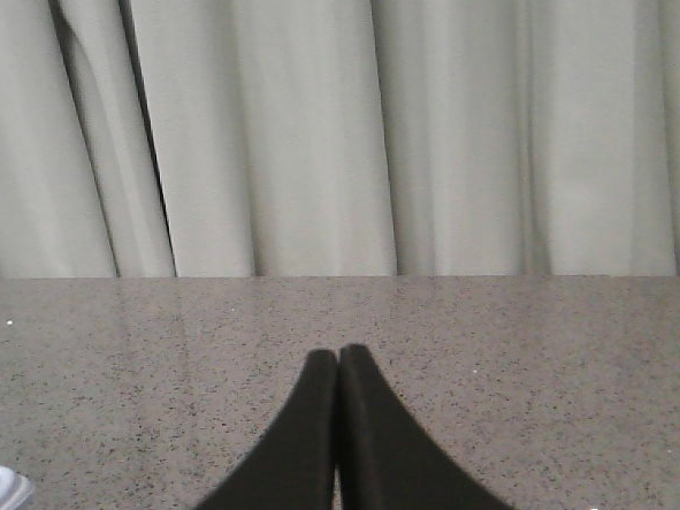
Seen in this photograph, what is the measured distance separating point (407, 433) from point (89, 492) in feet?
1.068

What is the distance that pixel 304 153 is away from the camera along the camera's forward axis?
0.623 metres

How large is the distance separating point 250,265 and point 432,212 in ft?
0.719

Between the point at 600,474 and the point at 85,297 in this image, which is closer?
the point at 600,474

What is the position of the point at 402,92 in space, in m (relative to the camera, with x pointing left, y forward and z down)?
(-0.065, 0.584, -0.170)

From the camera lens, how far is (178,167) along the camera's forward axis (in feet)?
2.046

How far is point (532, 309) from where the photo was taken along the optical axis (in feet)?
1.754

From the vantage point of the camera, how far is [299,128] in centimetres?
61.6

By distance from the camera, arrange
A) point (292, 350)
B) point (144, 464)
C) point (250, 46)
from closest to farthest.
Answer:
point (144, 464) < point (292, 350) < point (250, 46)

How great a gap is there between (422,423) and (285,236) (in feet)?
1.090

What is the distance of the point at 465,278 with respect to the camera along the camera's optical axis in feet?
2.015

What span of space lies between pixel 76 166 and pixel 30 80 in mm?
102

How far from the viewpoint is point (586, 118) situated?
55.5 cm

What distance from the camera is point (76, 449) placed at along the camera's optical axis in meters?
0.380

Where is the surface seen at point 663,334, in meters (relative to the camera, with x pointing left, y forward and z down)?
(-0.268, 0.474, 0.066)

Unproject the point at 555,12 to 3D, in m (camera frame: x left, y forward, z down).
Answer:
(-0.204, 0.531, -0.230)

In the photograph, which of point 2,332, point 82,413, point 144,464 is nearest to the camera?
point 144,464

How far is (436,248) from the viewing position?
2.052 feet

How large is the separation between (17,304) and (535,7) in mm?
619

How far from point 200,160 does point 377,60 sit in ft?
0.720

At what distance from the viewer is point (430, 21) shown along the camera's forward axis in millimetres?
546
